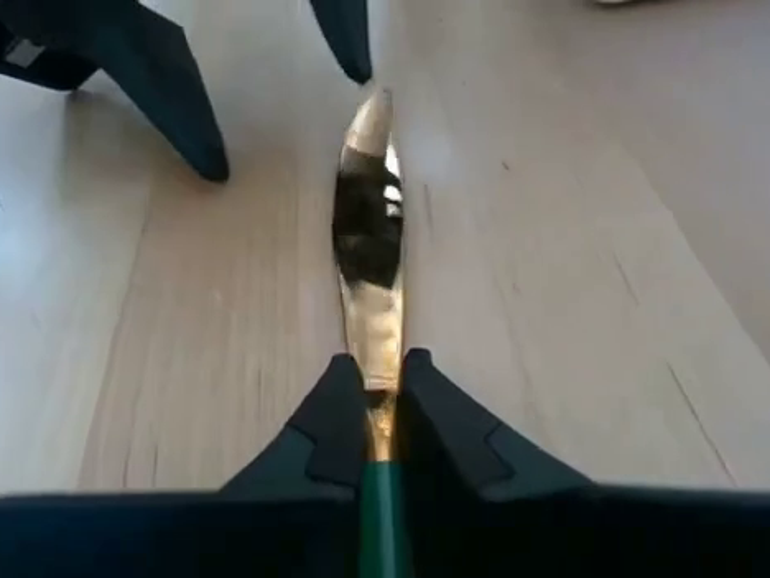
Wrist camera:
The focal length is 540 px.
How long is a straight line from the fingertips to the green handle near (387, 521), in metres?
0.029 m

